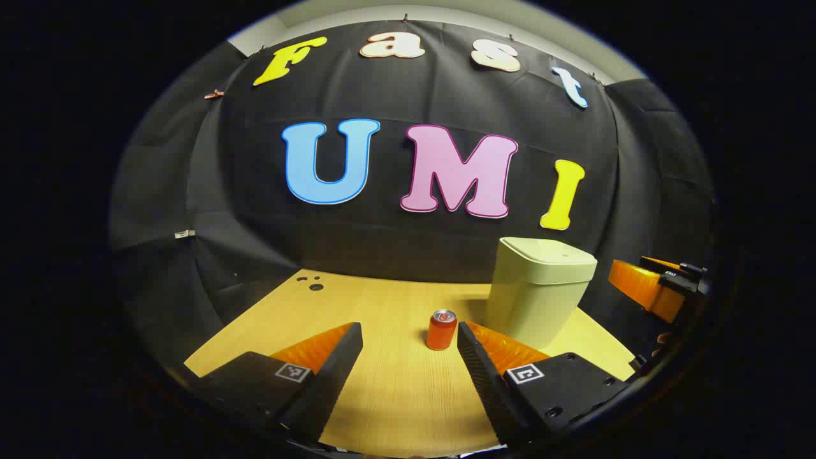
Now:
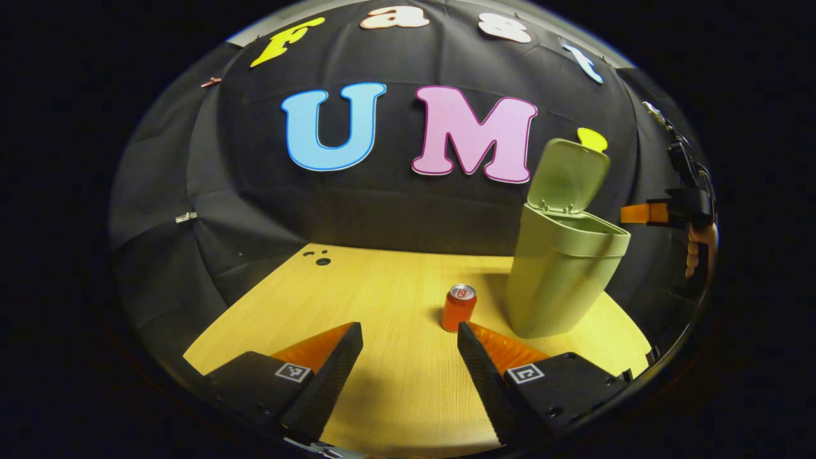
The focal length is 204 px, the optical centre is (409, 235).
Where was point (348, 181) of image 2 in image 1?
[341, 214]
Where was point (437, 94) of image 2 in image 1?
[426, 134]
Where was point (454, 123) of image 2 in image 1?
[440, 163]
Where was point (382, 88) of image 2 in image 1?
[376, 125]
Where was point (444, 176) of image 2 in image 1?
[429, 213]
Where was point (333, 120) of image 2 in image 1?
[329, 155]
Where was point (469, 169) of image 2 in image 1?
[452, 207]
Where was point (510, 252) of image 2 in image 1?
[488, 279]
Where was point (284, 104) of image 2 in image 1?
[285, 133]
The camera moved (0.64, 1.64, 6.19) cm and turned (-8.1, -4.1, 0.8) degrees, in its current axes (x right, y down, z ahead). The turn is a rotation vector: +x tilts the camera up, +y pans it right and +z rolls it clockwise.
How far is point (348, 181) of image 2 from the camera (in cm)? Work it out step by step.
In image 1: (341, 214)
Lens distortion: too large to triangulate
Estimated depth ~ 58.9 cm
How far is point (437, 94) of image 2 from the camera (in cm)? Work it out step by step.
In image 1: (426, 134)
Lens distortion: too large to triangulate
Estimated depth ~ 44.3 cm
